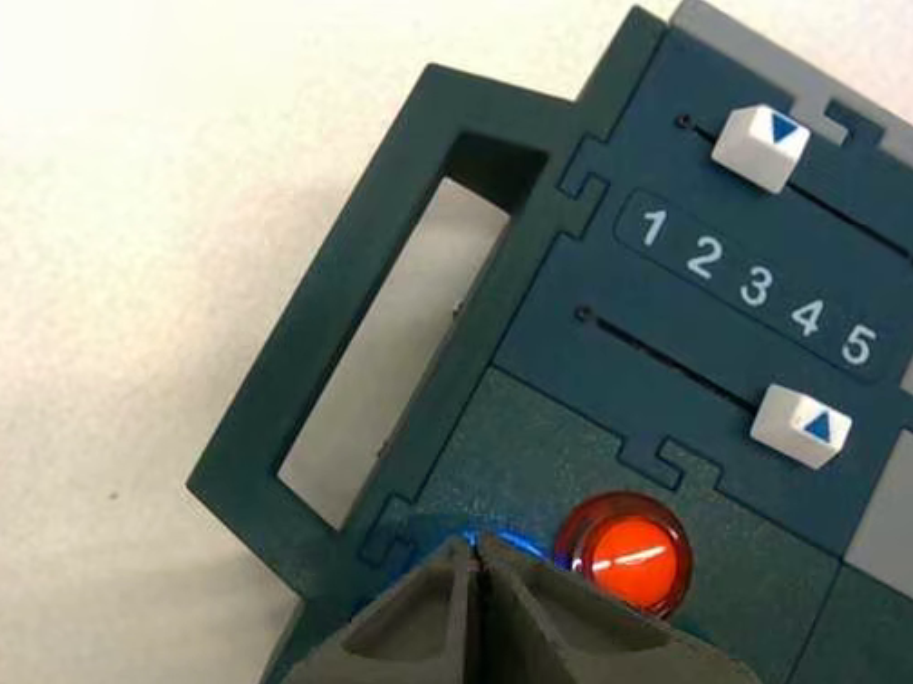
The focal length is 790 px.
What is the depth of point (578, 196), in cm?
18.9
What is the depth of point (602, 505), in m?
0.181
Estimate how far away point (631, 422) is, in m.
0.186
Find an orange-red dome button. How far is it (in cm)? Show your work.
Position in the image: (620, 552)
Edge pixels: (571, 513), (688, 578)
Size in pixels = sqrt((688 - 571)**2 + (578 - 513)**2) = 134 px
True size ~ 3.1 cm
Distance from the camera = focal length * true size / size in pixels = 790 * 3.1 / 134 = 18.3 cm
